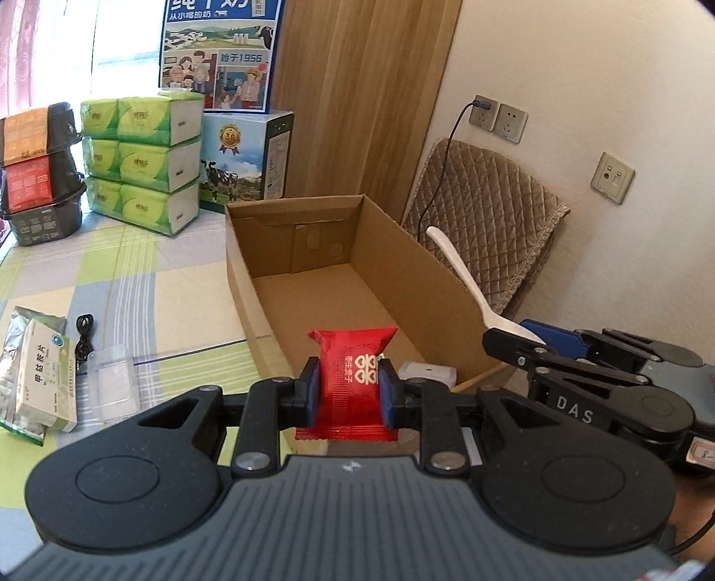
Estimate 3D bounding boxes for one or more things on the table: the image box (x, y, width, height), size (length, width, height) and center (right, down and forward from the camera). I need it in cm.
black coiled cable: [75, 314, 19, 55], [8.1, 2.9, 1.6], [-35.1, 6.6, 32.1] cm

